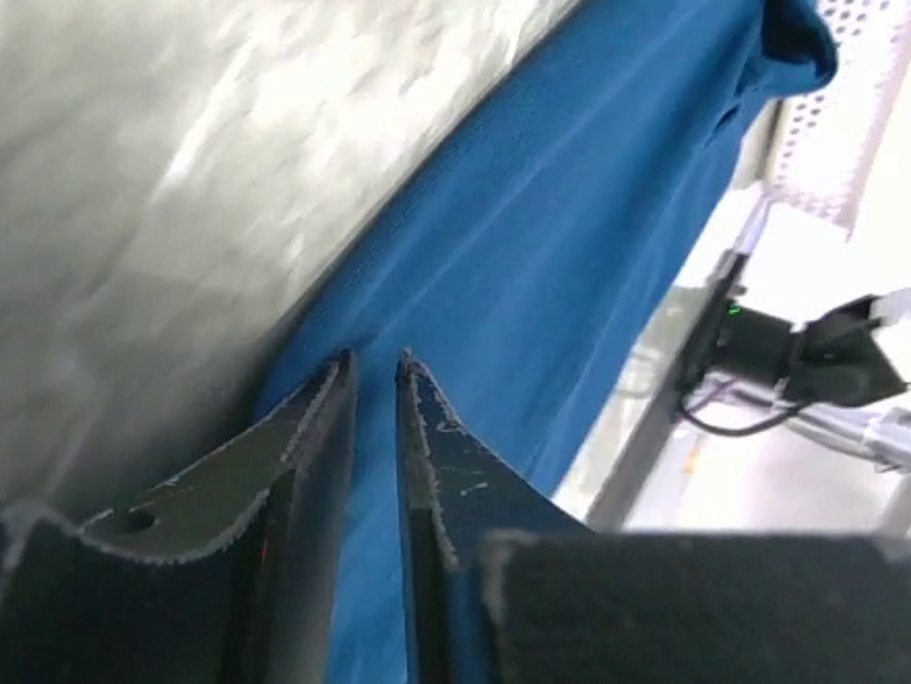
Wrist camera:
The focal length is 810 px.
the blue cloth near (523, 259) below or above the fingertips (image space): Above
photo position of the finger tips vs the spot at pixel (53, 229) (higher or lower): Lower
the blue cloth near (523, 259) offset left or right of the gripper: Right: 0.037m
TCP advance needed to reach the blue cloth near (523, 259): 0.055m
